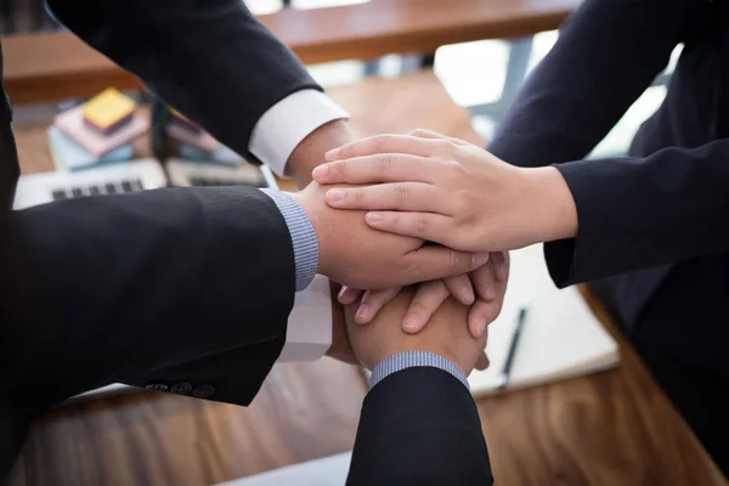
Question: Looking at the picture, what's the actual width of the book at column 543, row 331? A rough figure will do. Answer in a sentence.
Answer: Edge to edge, the book at column 543, row 331 spans 0.15 metres.

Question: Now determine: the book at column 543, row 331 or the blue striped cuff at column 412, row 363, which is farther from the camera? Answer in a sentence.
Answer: Checking the book at column 543, row 331 against the blue striped cuff at column 412, row 363, the farther from the camera turns out to be the book.

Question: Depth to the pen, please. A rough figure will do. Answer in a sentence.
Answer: The distance between the lens and the pen is 1.17 metres.

